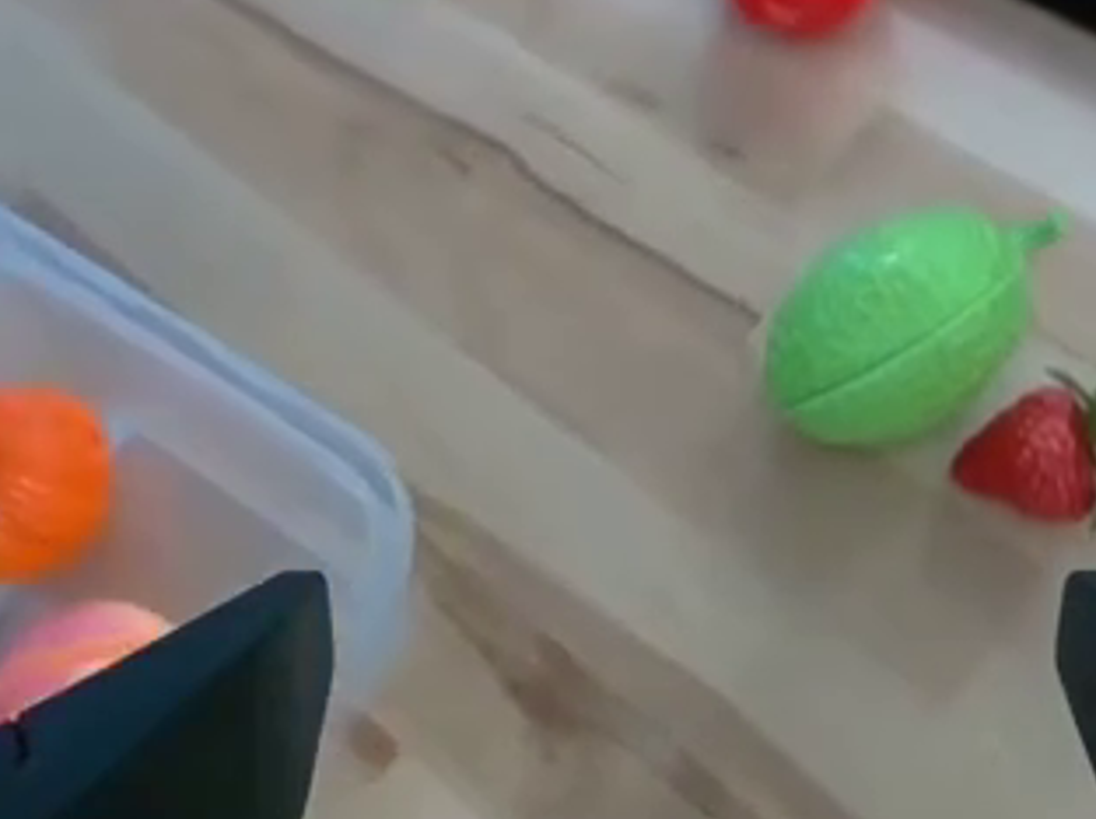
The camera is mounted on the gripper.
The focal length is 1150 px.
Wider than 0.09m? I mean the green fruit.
Nope.
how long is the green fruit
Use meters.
0.067m.
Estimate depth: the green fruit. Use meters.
0.258m.
